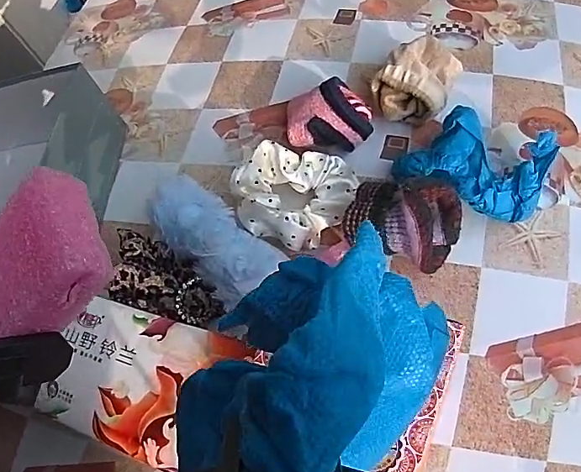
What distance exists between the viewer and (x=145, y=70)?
0.523 metres

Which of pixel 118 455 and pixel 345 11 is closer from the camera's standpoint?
pixel 118 455

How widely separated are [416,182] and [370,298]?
0.720ft

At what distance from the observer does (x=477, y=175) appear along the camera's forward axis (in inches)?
13.39

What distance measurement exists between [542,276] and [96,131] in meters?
0.382

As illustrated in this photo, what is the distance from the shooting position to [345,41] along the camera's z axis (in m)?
0.474

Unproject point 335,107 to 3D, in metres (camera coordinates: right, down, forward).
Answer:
(0.035, -0.099, 0.389)

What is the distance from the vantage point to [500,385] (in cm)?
30.9

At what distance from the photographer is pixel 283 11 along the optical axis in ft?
1.689

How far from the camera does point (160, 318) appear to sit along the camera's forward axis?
32.1 centimetres

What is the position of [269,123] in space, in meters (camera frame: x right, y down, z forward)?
(-0.018, -0.100, 0.449)

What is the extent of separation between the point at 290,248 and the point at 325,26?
0.842ft

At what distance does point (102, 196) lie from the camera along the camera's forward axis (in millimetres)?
442

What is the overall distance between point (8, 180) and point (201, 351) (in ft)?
1.139

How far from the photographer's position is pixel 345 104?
1.273ft

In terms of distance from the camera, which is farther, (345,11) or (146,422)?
(345,11)

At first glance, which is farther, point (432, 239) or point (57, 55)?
point (57, 55)

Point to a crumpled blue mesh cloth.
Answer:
(317, 370)
